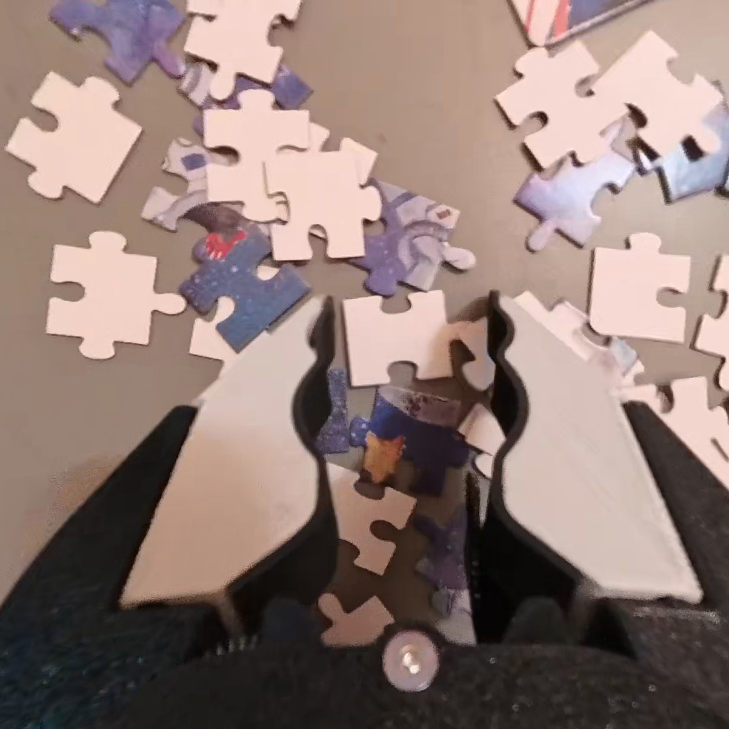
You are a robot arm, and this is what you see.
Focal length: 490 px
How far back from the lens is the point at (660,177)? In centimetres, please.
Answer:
14.3 centimetres
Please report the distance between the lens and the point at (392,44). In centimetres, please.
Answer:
14.8 centimetres
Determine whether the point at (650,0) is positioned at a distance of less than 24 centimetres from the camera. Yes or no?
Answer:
Yes
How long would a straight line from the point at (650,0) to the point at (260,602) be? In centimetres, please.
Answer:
19.4 centimetres
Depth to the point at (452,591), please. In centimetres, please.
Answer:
15.9 centimetres
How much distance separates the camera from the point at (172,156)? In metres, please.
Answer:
0.156 metres
